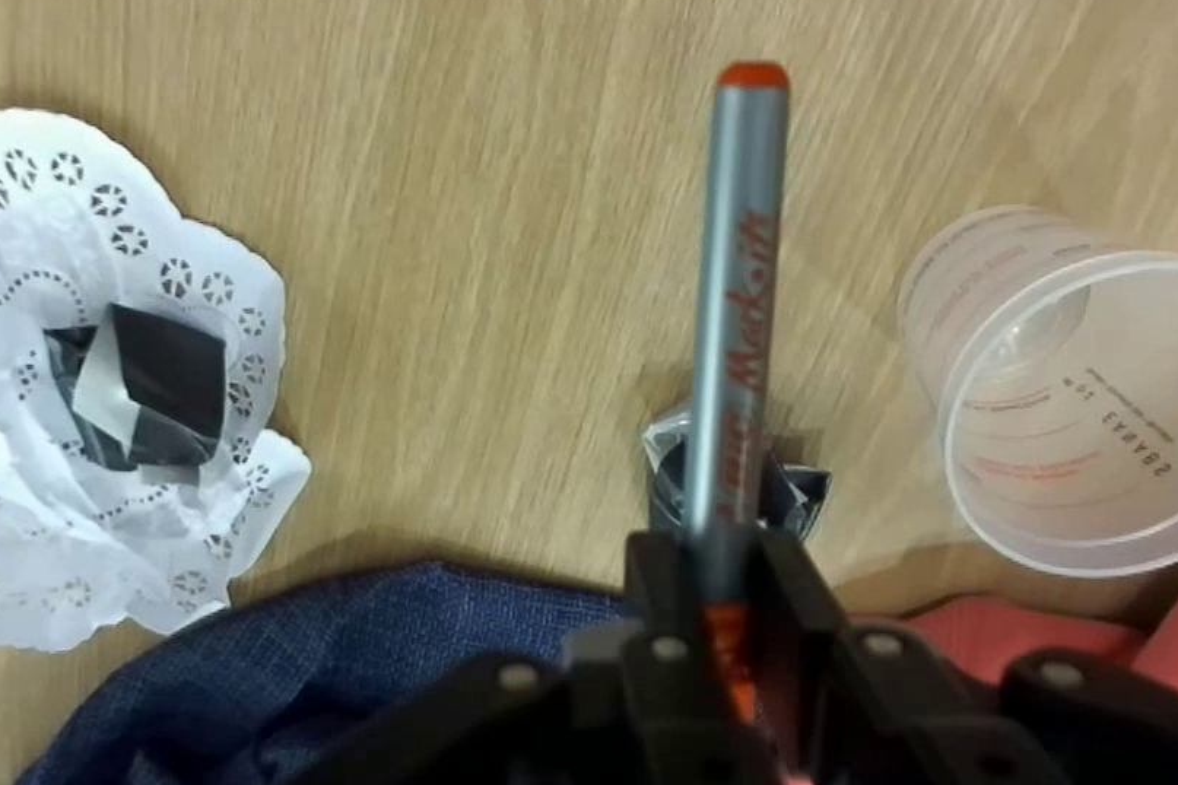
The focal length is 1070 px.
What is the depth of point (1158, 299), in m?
0.320
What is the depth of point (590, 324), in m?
0.388
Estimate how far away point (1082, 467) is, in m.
0.332
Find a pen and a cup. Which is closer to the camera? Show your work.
Pen: at (740, 292), depth ≈ 14.6 cm
Cup: at (1120, 409), depth ≈ 33.8 cm
Depths: 14.6 < 33.8
Closer to the camera: pen
